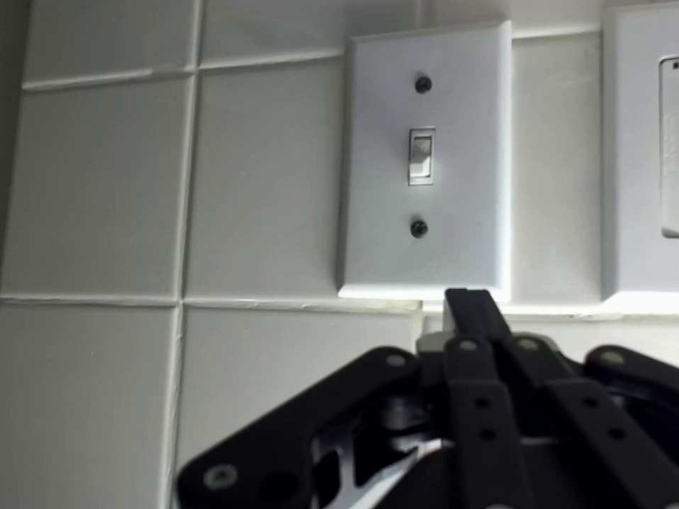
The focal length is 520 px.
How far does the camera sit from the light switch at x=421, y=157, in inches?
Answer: Approx. 8.2 inches.
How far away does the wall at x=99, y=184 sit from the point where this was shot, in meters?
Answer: Approx. 0.265 meters.
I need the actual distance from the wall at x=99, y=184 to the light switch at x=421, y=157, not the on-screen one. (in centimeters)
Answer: Approx. 16.1 centimeters.
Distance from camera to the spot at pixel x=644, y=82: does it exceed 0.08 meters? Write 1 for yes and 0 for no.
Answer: 1
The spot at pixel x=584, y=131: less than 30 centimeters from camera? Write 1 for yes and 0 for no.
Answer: 1
